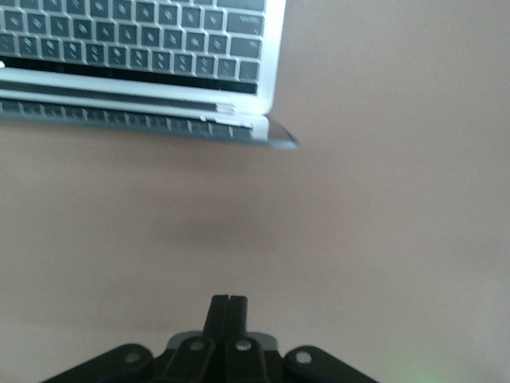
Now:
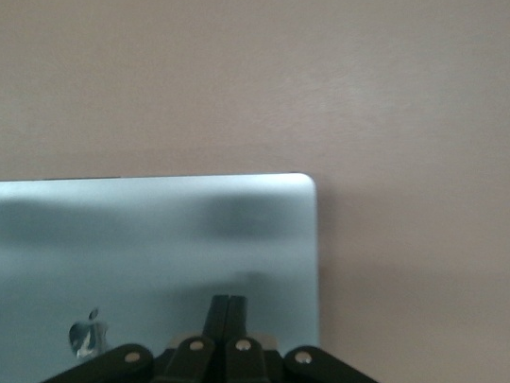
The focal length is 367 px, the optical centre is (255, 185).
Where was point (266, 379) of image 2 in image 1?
on the gripper
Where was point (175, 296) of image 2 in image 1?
out of view
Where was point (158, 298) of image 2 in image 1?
out of view
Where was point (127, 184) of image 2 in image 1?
out of view
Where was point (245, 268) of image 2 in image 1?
out of view
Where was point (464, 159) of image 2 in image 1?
out of view
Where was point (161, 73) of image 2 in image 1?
out of view
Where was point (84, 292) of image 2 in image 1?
out of view
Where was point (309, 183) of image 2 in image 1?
out of view
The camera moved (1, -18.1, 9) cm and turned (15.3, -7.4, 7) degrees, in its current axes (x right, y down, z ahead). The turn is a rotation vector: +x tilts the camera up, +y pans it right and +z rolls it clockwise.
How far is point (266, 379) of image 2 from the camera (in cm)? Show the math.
Same point in image 1: it moves with the camera, so can't triangulate
Depth by eye ≈ 9.5 cm
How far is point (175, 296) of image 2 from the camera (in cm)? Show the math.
Same point in image 1: out of view, so can't triangulate
Depth by eye ≈ 23.8 cm
